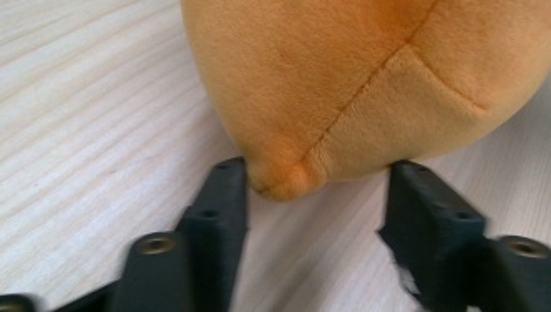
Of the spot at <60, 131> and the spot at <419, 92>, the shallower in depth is the spot at <419, 92>.
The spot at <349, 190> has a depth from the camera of 14.7 cm.
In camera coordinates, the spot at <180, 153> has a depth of 13.9 cm.
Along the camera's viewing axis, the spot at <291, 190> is 9.5 cm out.
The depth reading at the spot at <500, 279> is 6.1 cm.
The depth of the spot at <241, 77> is 8.9 cm.
